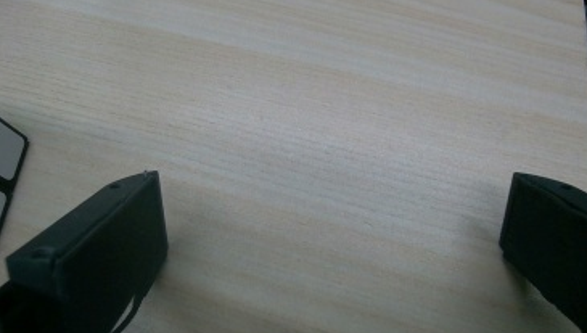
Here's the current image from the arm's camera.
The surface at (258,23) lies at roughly 136 millimeters from the camera.
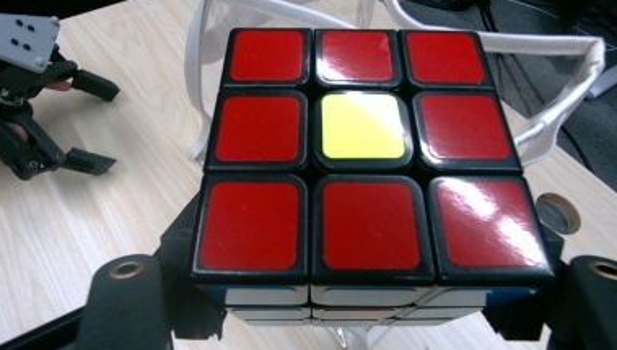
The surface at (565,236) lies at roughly 366 millimeters from the camera.
